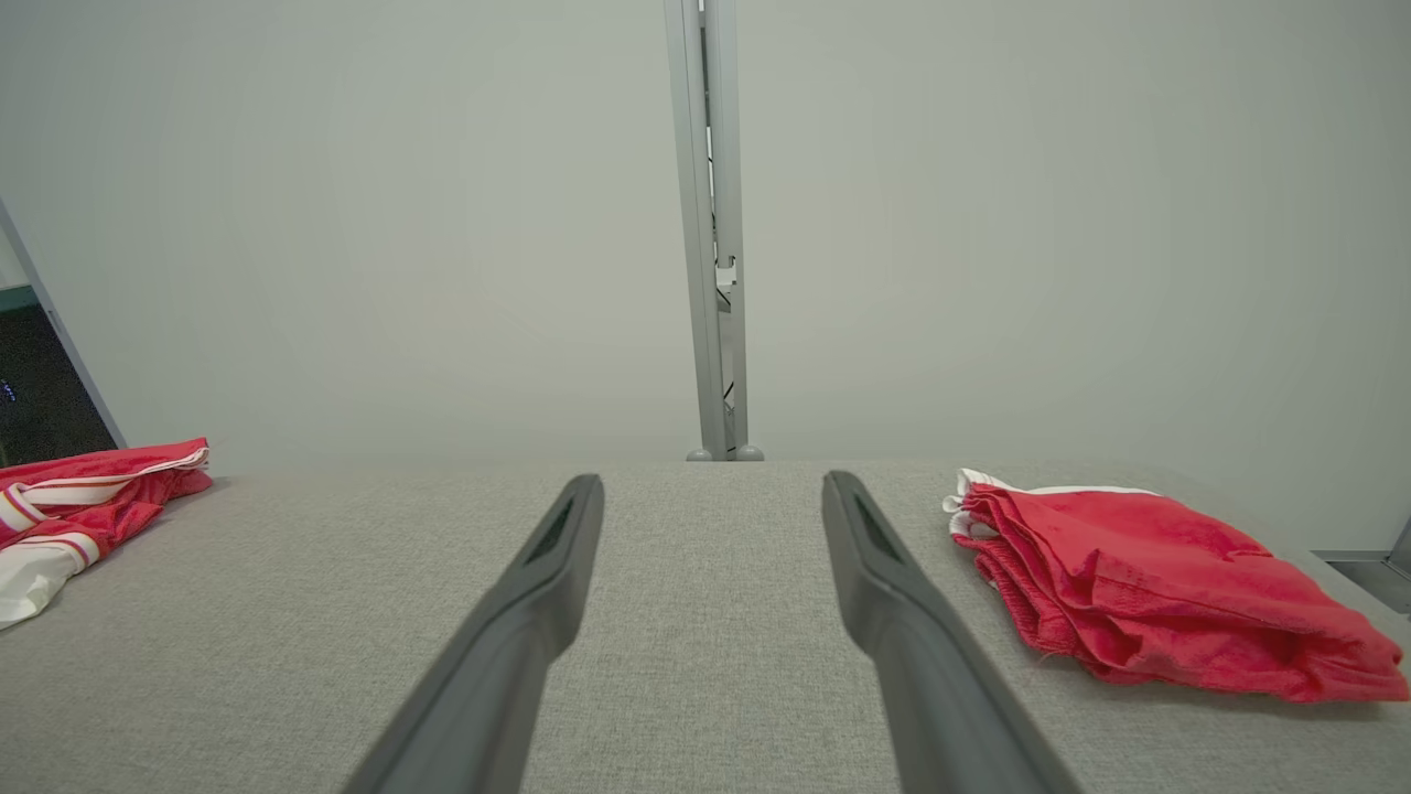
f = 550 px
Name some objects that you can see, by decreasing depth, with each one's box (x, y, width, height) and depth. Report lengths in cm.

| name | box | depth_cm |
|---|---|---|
| gray metal post | [704, 0, 60, 461] | 64.7 |
| gray metal post | [664, 0, 64, 461] | 57.4 |
| folded red cloth | [946, 470, 463, 232] | 22.3 |

